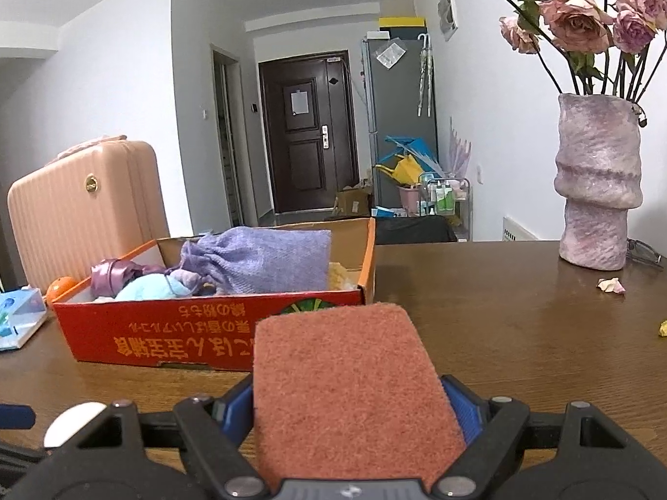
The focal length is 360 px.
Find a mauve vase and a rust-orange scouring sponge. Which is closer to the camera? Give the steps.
Mauve vase: at (598, 158), depth ≈ 35.4 cm
Rust-orange scouring sponge: at (350, 399), depth ≈ 11.5 cm
Depths: 11.5 < 35.4
Closer to the camera: rust-orange scouring sponge
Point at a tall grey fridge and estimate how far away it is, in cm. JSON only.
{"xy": [393, 90], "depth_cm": 255.7}
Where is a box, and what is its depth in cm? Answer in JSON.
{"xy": [206, 333], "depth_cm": 27.2}
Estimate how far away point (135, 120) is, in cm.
226.0
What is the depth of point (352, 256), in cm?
46.8
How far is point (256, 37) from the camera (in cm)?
370.7
